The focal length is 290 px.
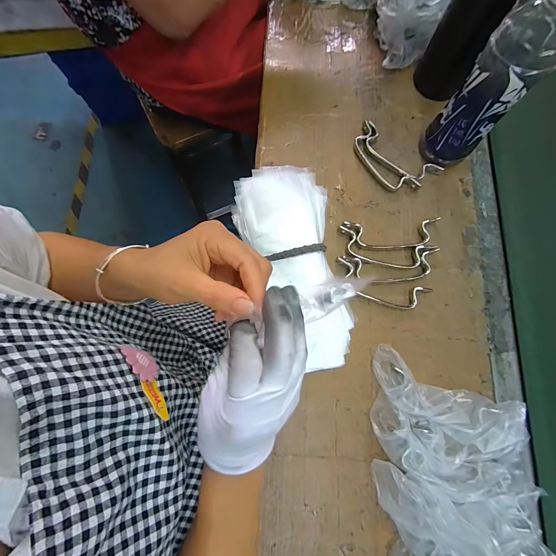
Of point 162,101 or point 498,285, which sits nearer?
point 498,285

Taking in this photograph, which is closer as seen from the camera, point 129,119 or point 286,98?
point 286,98

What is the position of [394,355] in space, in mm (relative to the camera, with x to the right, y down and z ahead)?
(145, 97, 359)

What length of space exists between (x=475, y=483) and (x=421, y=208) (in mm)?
337

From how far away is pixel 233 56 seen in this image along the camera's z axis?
1.729 feet

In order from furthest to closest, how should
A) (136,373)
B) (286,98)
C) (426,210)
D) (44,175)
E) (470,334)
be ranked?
(44,175) > (286,98) > (426,210) > (470,334) > (136,373)

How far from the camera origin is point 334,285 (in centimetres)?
28.1

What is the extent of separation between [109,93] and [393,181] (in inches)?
50.72

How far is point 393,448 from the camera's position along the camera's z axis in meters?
0.319

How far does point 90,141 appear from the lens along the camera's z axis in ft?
4.341

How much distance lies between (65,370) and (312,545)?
0.327 metres

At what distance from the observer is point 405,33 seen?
433 millimetres

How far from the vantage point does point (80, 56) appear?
3.452 ft

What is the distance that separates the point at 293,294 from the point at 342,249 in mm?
201

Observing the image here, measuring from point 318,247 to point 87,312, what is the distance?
26.0 cm

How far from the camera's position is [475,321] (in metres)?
0.375

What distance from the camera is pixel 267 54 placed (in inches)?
19.07

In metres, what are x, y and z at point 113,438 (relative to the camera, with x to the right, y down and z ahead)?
(-0.115, 0.113, 0.201)

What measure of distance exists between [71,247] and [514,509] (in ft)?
1.827

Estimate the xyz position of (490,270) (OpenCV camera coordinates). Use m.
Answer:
(0.289, -0.011, 0.389)

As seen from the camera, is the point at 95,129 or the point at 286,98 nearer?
the point at 286,98

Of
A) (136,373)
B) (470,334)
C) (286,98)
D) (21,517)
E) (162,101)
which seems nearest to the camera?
(21,517)

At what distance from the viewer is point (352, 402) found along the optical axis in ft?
1.163
